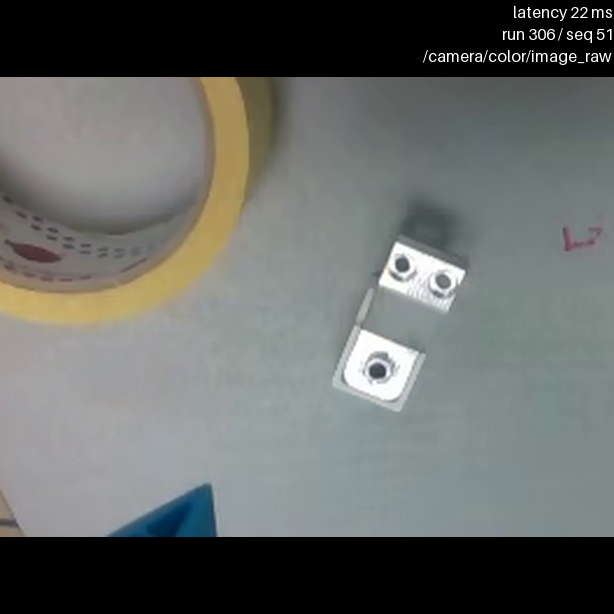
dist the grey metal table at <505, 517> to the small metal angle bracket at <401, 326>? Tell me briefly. About 8.1 centimetres.
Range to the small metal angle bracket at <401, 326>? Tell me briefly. Its depth is about 39.1 centimetres.
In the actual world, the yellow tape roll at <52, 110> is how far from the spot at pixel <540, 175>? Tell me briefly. About 13.7 centimetres, straight-line.
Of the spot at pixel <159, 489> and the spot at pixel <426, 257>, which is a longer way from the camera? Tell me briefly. The more distant is the spot at pixel <159, 489>.
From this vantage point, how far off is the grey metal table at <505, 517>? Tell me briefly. Roughly 43.2 centimetres from the viewpoint.
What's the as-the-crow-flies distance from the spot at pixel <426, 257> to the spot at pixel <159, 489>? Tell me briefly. It comes to 12.4 centimetres.
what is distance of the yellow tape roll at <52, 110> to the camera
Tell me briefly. Maybe 40.8 centimetres.
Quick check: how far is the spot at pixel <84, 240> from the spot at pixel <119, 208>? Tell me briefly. Roughly 1.4 centimetres in a straight line.
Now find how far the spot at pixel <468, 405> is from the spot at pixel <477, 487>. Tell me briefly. Roughly 2.7 centimetres in a straight line.
